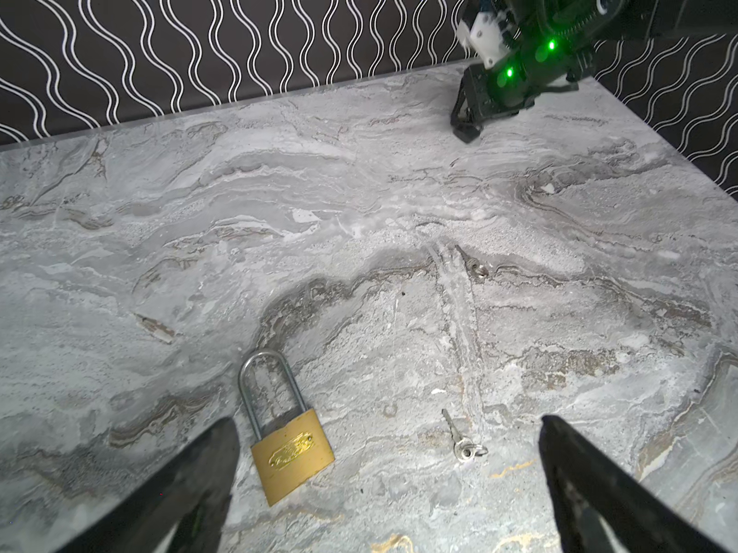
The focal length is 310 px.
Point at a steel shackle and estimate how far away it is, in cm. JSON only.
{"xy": [264, 352], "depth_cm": 29.9}
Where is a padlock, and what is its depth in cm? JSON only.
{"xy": [292, 454], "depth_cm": 25.8}
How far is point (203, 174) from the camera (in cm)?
40.3
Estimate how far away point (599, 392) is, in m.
0.327
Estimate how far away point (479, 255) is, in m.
0.394
